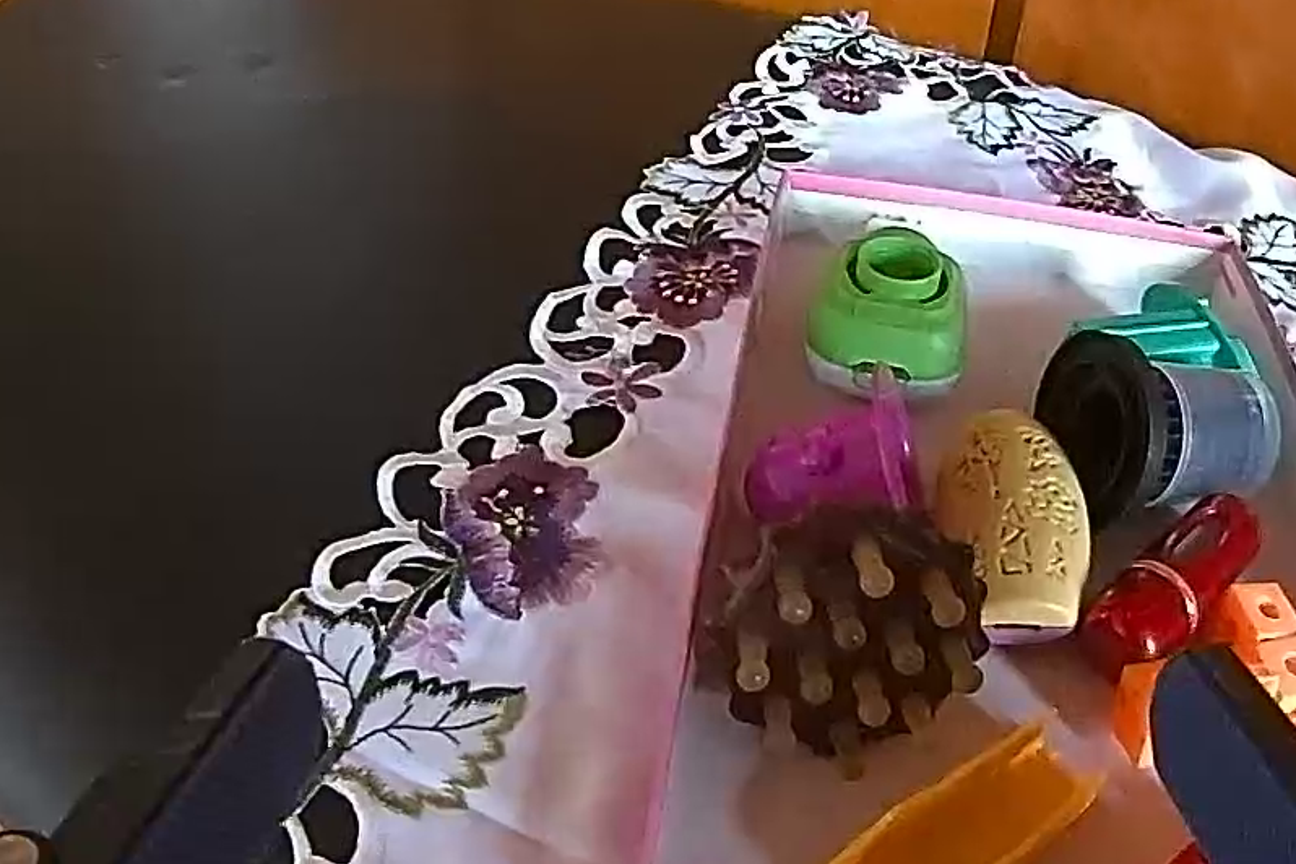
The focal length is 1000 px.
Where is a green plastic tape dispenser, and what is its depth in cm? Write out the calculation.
Pixel: (889, 311)
Edge pixels: (814, 300), (965, 312)
Span in pixels = sqrt((965 - 814)^2 + (312 - 300)^2) = 151 px
True span: about 4.7 cm
Depth = focal length * true span / span in pixels = 1000 * 4.7 / 151 = 31.1 cm
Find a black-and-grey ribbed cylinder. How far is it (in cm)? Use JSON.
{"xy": [1165, 429], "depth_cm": 25.5}
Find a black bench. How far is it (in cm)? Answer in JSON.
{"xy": [174, 226], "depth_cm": 38.9}
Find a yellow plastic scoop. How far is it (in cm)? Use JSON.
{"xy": [962, 838], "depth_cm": 19.5}
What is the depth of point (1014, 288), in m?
0.374
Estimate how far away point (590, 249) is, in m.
0.383
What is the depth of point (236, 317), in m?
0.343
